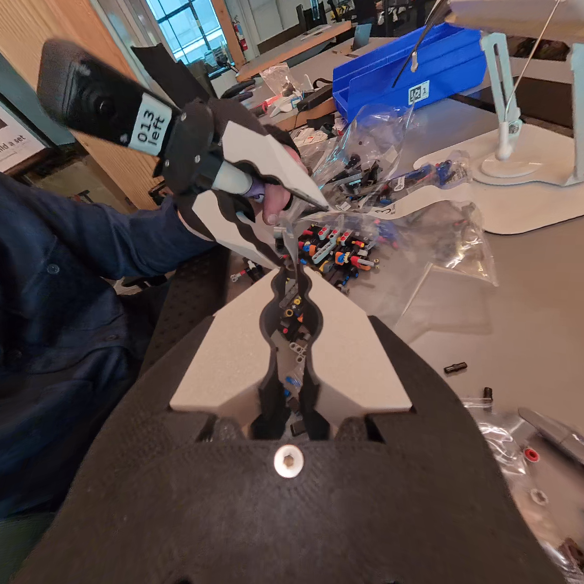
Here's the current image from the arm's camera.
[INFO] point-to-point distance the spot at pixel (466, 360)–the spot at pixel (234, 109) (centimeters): 26.3
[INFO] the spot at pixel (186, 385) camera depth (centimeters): 6.8
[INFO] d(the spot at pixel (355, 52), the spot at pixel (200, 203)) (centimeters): 138.5
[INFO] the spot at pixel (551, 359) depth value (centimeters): 18.0
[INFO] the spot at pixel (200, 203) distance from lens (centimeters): 20.0
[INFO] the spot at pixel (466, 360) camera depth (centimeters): 19.9
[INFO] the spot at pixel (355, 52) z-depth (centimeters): 109.3
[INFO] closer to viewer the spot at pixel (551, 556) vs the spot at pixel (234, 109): spot at pixel (551, 556)
